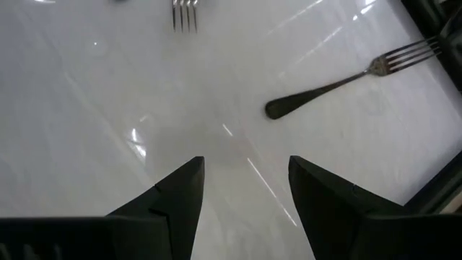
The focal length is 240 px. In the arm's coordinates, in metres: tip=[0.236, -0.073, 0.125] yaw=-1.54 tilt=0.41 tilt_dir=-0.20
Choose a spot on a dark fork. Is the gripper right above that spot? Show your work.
Dark fork: pixel (411, 54)
Spot straight below the gripper: (228, 152)
Gap right in the picture ≈ 0.220 m
Gap up in the picture ≈ 0.112 m
Picture right, in the arm's axes = (cos(yaw), sin(yaw)) = (cos(-1.54), sin(-1.54)) = (0.031, -1.000)
Picture up, in the arm's axes = (-sin(yaw), cos(yaw)) = (1.000, 0.031)
Move = gap right · picture right + gap up · picture up = 0.220 · (0.031, -1.000) + 0.112 · (1.000, 0.031) = (0.119, -0.217) m
Goal = tip + move = (0.236, -0.073) + (0.119, -0.217) = (0.355, -0.290) m
Distance to move = √(0.119² + (-0.217)²) = 0.247 m
Lined up (within 0.02 m)? 0.247 ≥ 0.02, so no
